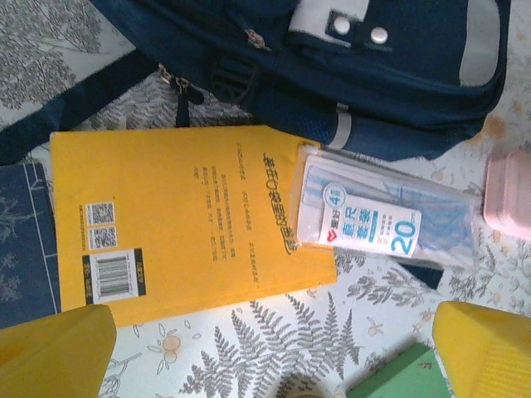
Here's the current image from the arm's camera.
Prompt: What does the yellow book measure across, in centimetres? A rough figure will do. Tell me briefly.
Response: About 17 cm, judging by the image.

